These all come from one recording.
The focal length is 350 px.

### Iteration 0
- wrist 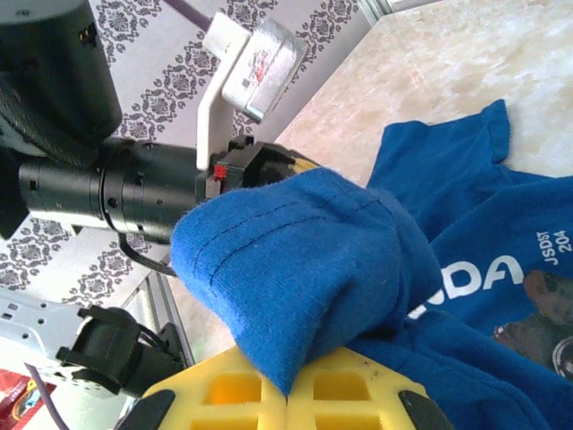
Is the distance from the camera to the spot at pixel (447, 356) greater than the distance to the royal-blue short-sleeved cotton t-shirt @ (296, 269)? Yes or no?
Yes


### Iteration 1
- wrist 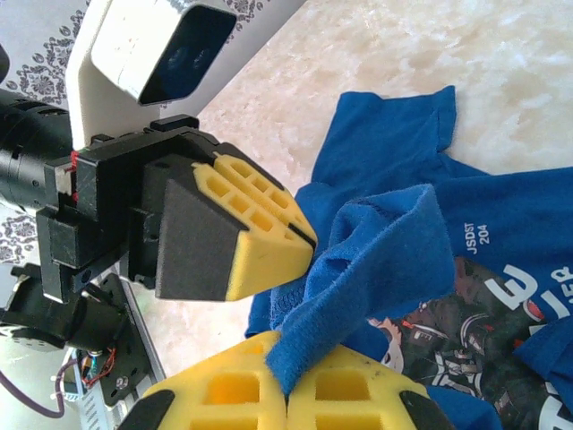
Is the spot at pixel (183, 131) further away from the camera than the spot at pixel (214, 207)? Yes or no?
Yes


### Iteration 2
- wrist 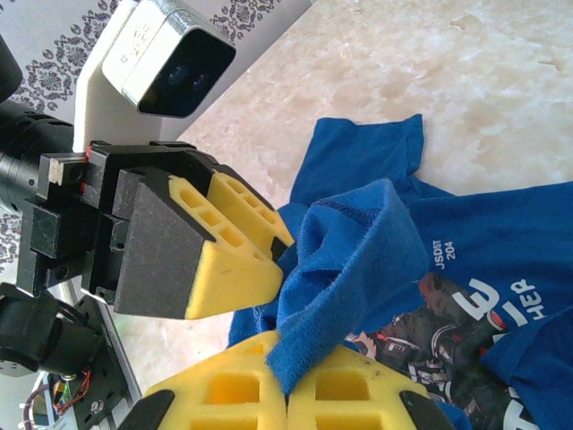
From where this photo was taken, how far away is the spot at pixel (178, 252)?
5.3 in

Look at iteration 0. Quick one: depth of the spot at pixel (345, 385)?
2.8 in

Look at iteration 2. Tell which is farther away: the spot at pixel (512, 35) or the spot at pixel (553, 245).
The spot at pixel (512, 35)

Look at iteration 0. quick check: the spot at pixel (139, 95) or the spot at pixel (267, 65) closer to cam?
The spot at pixel (267, 65)

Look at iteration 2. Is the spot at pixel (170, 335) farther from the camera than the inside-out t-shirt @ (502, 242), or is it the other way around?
The spot at pixel (170, 335)

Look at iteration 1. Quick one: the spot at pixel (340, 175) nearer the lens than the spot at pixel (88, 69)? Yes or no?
No

